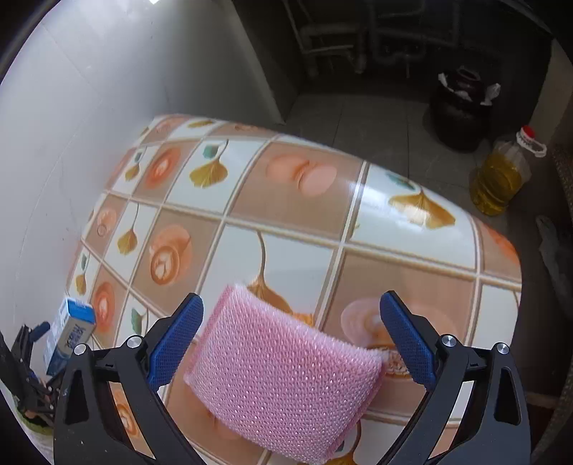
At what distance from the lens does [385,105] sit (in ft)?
2.667

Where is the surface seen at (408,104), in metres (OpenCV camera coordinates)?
(0.540, -0.614, 0.784)

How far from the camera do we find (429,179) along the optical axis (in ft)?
2.072

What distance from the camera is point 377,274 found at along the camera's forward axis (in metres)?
0.140

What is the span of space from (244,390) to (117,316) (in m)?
0.215

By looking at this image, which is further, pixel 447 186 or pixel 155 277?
pixel 447 186

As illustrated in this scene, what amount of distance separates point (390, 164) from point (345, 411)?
765 mm

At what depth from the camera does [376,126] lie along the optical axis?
0.777 m

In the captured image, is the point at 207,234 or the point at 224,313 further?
the point at 207,234

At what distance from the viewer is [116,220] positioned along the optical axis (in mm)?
280

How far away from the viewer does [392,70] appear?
2.478ft

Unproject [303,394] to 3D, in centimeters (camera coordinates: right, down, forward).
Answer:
(0.7, 8.8, 10.1)

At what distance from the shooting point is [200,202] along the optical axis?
0.723 ft

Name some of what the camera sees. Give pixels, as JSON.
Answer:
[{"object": "pink mesh-textured sponge", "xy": [282, 386]}]

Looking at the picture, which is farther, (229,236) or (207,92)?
(207,92)

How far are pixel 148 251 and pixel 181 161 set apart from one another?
131mm

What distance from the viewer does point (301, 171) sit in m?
0.194

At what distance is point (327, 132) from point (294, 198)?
2.527ft
